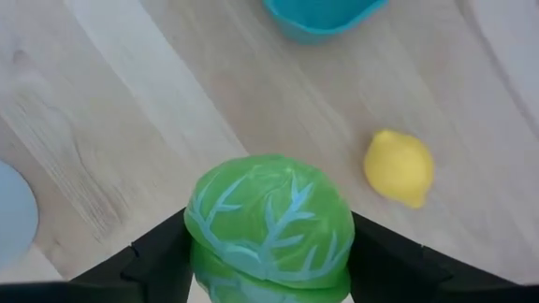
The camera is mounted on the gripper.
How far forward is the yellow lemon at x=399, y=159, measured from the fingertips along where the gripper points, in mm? About 93 mm.
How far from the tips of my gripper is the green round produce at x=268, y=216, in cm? About 3.3 cm.
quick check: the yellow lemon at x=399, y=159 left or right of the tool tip Right.
